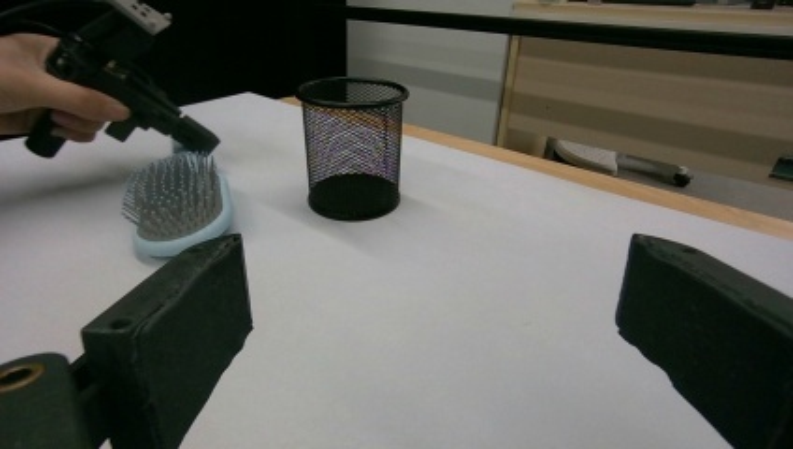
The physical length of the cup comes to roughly 12.2 cm.
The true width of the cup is 7.4 cm.
